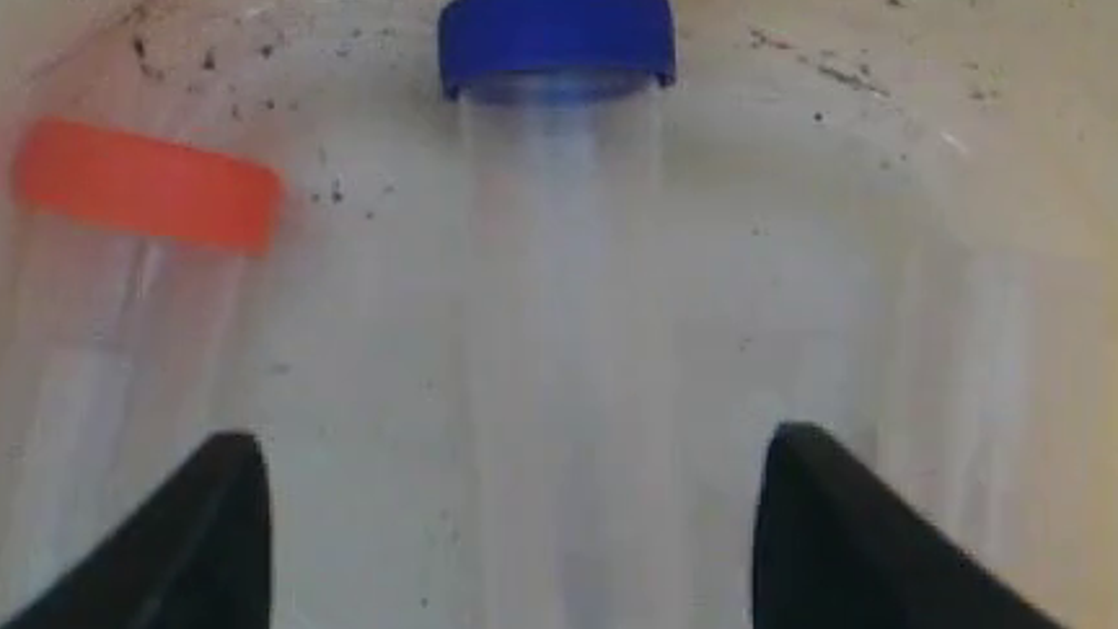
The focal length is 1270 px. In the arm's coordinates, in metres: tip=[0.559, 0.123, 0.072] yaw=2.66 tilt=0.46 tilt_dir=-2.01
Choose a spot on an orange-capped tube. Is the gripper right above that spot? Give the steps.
Orange-capped tube: pixel (122, 288)
Spot straight below the gripper: (514, 445)
Gap right in the picture ~ -0.057 m
Gap up in the picture ~ 0.022 m
Picture right, in the arm's axes = (cos(yaw), sin(yaw)) = (cos(2.66), sin(2.66)) = (-0.886, 0.463)
Picture up, in the arm's axes = (-sin(yaw), cos(yaw)) = (-0.463, -0.886)
Move = gap right * picture right + gap up * picture up = -0.057 * (-0.886, 0.463) + 0.022 * (-0.463, -0.886) = (0.040, -0.046) m
Goal = tip + move = (0.559, 0.123) + (0.040, -0.046) = (0.599, 0.077) m
Length of the move = sqrt(0.040**2 + (-0.046)**2) = 0.061 m
Lined up (within 0.02 m)? 0.061 >= 0.02, so no
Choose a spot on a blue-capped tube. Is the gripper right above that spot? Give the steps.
Blue-capped tube: pixel (562, 288)
Spot straight below the gripper: (514, 445)
Gap right in the picture ~ 0.007 m
Gap up in the picture ~ 0.023 m
Picture right, in the arm's axes = (cos(yaw), sin(yaw)) = (cos(2.66), sin(2.66)) = (-0.886, 0.463)
Picture up, in the arm's axes = (-sin(yaw), cos(yaw)) = (-0.463, -0.886)
Move = gap right * picture right + gap up * picture up = 0.007 * (-0.886, 0.463) + 0.023 * (-0.463, -0.886) = (-0.017, -0.017) m
Goal = tip + move = (0.559, 0.123) + (-0.017, -0.017) = (0.542, 0.106) m
Length of the move = sqrt((-0.017)**2 + (-0.017)**2) = 0.024 m
Lined up (within 0.02 m)? 0.024 >= 0.02, so no
